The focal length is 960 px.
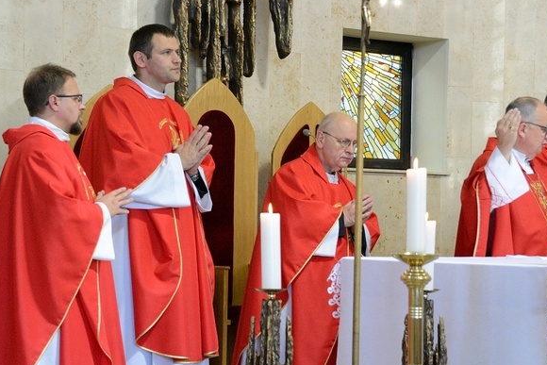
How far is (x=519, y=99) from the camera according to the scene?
5.33m

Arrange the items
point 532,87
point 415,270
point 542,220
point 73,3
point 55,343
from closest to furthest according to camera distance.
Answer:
point 415,270, point 55,343, point 542,220, point 73,3, point 532,87

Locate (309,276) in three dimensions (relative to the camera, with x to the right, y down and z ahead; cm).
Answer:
(20, 52, 525)

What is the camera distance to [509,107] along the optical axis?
535cm

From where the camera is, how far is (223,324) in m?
5.74

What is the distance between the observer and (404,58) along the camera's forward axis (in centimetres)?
796

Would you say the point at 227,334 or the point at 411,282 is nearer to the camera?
the point at 411,282

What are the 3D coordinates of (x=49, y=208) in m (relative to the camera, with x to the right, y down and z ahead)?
(-0.97, 0.11, 4.17)

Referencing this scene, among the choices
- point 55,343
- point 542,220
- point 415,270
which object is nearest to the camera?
point 415,270

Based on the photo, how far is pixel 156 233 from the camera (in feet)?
16.0

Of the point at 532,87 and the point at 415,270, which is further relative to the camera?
the point at 532,87

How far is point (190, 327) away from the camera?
4896 millimetres

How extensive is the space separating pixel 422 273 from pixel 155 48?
2.76 meters

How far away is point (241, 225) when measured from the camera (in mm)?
6170

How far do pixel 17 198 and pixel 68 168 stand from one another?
0.84ft

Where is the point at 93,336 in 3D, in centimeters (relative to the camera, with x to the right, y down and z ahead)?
(-79, 68, 424)

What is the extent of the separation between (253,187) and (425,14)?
7.73ft

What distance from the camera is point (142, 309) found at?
15.7 ft

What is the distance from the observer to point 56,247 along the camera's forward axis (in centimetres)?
418

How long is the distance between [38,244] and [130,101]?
1.11m

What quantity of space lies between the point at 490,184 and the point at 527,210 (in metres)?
0.26

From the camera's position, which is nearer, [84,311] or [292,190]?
[84,311]

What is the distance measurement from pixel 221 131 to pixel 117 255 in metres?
1.58
